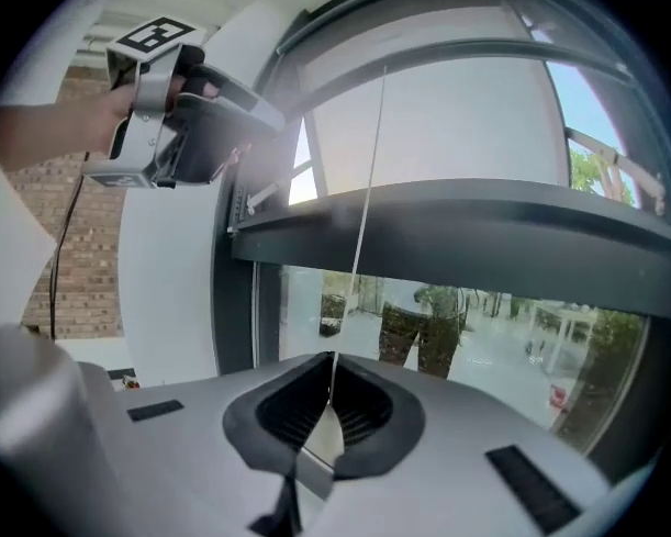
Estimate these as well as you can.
<question>depth of the spot at (396, 276)
Report lengths in cm.</question>
<answer>approx. 16.6 centimeters</answer>
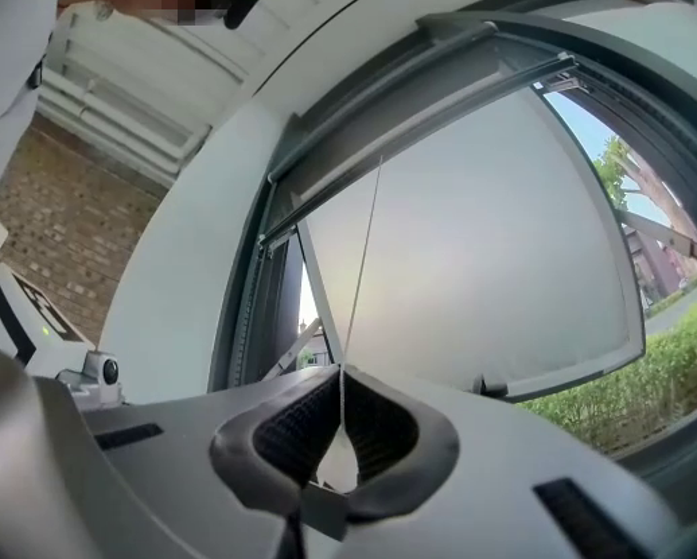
<question>depth of the spot at (437, 231)
Report lengths in cm.</question>
<answer>approx. 46.5 centimeters</answer>
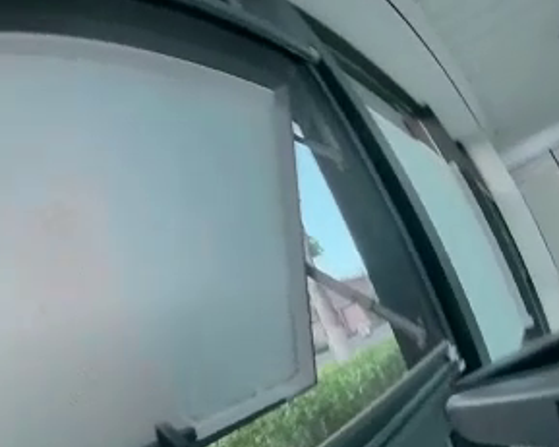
<question>depth of the spot at (385, 74)
Report lengths in cm.</question>
<answer>approx. 189.5 centimeters</answer>
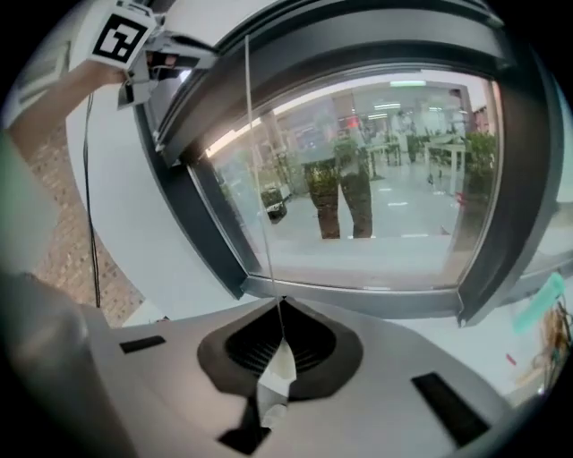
<question>depth of the spot at (215, 272)
Report lengths in cm.</question>
<answer>approx. 51.4 centimeters</answer>
